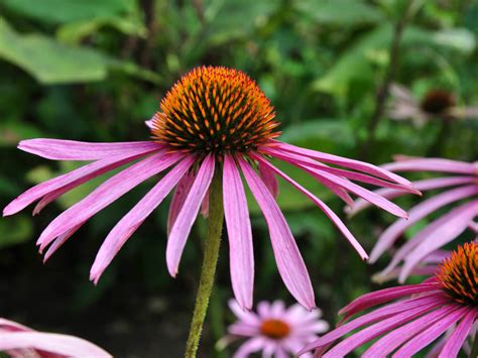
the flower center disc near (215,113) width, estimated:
34 mm
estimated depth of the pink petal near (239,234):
252 mm
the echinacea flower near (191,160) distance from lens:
289 mm
